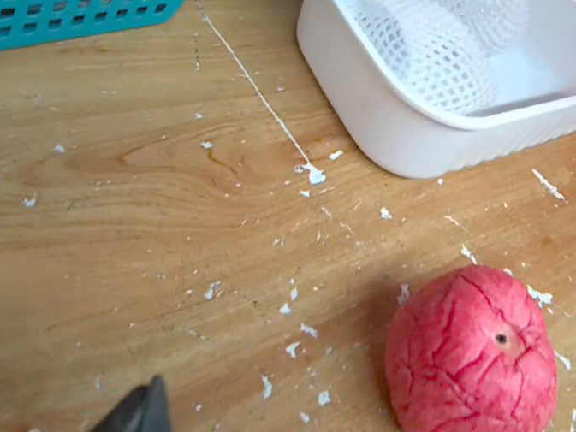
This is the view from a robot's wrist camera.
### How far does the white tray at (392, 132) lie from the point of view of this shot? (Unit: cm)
In this image, the depth of the white tray at (392, 132) is roughly 30.6 centimeters.

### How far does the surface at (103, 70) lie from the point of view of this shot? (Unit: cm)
In this image, the depth of the surface at (103, 70) is roughly 31.8 centimeters.

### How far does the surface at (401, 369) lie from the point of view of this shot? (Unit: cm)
In this image, the depth of the surface at (401, 369) is roughly 24.1 centimeters.

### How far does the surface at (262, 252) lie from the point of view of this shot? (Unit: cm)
In this image, the depth of the surface at (262, 252) is roughly 28.8 centimeters.

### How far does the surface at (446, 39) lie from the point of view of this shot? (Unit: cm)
In this image, the depth of the surface at (446, 39) is roughly 31.1 centimeters.

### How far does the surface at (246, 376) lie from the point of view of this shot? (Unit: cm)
In this image, the depth of the surface at (246, 376) is roughly 25.7 centimeters.

